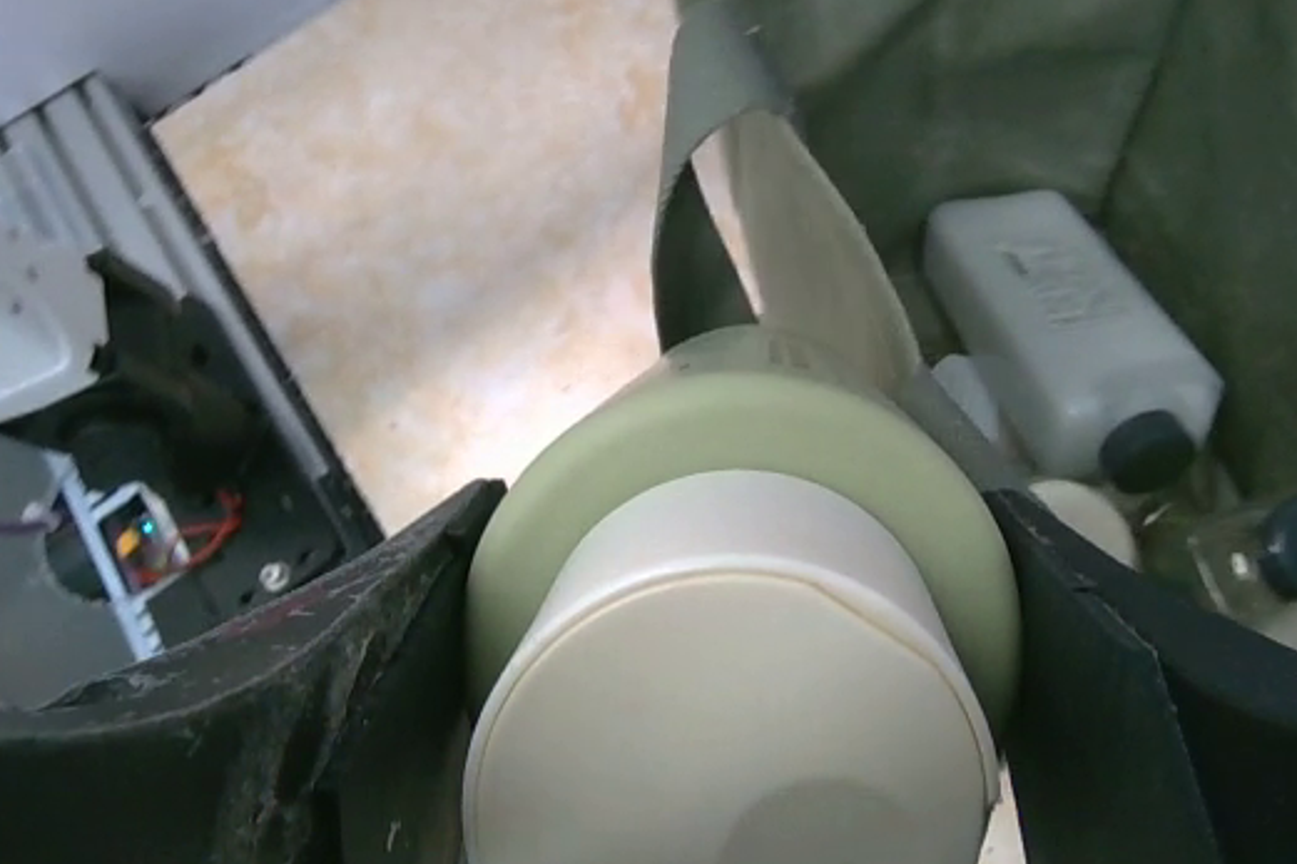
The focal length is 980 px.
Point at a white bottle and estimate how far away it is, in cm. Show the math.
Location: (1066, 329)
Endpoints: (994, 397), (1135, 277)
Size in pixels = √((1135 − 994)² + (397 − 277)²) = 185 px
True size ≈ 8.3 cm
Distance from the camera = focal length × true size / size in pixels = 980 × 8.3 / 185 = 44.0 cm
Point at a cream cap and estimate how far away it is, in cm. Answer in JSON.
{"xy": [730, 690], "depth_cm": 8.8}
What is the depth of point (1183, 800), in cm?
6.9
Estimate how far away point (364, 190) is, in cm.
60.4
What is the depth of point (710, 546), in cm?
9.1
